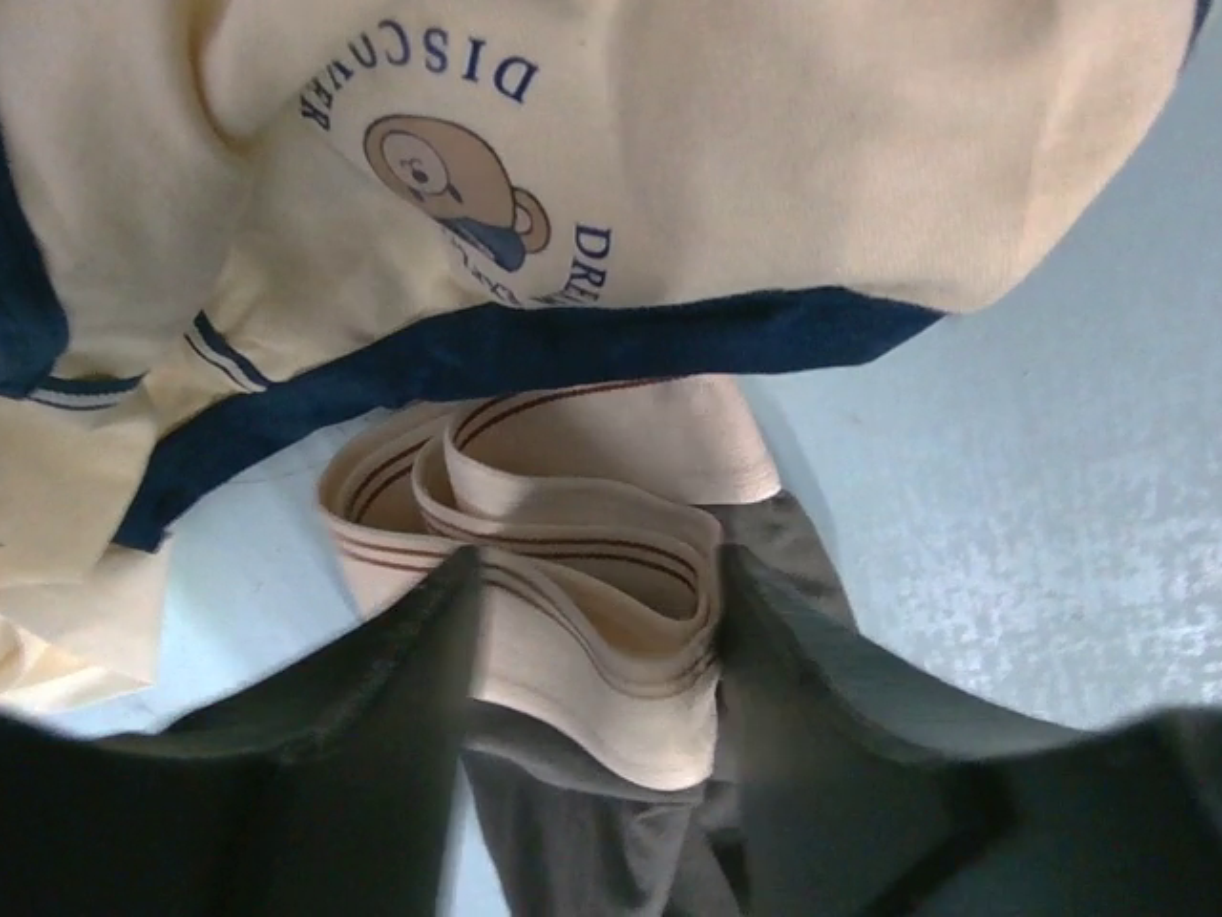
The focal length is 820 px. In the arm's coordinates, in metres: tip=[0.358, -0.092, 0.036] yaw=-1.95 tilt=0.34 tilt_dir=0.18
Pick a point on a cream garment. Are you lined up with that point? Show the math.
Cream garment: pixel (550, 476)
Where the gripper would land: (600, 564)
Gap right in the image ≈ -0.009 m
Gap up in the image ≈ 0.018 m
Image right, in the arm's axes = (cos(yaw), sin(yaw)) = (cos(-1.95), sin(-1.95)) = (-0.370, -0.929)
Image up, in the arm's axes = (-sin(yaw), cos(yaw)) = (0.929, -0.370)
Move = gap right * image right + gap up * image up = -0.009 * (-0.370, -0.929) + 0.018 * (0.929, -0.370) = (0.020, 0.002) m
New position = tip + move = (0.358, -0.092) + (0.020, 0.002) = (0.378, -0.090) m
Length of the move = sqrt(0.020^2 + 0.002^2) = 0.02010 m
Lined up (within 0.02 m)? 0.02010 >= 0.02, so no
